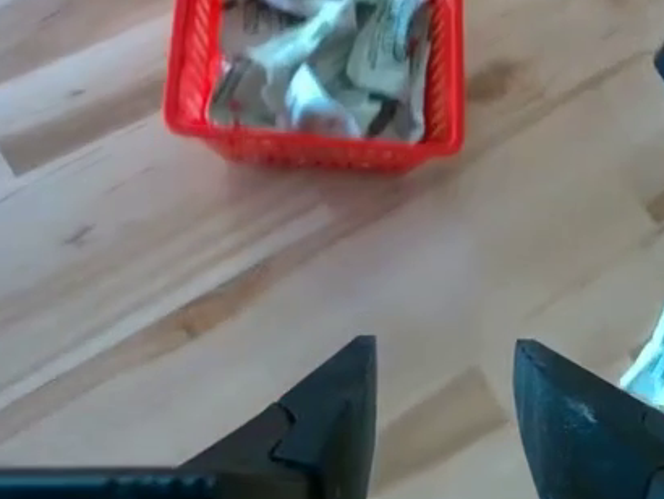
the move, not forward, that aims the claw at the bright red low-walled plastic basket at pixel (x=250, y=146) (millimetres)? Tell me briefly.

Translate 73 millimeters to the left and 32 millimeters up.

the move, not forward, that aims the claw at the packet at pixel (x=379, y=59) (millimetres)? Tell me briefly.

Translate 21 millimeters to the left and 66 millimeters up.

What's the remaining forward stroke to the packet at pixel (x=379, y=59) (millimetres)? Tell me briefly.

The packet at pixel (x=379, y=59): 146 millimeters.

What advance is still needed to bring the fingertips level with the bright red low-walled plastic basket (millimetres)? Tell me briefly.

Estimated 122 millimeters.

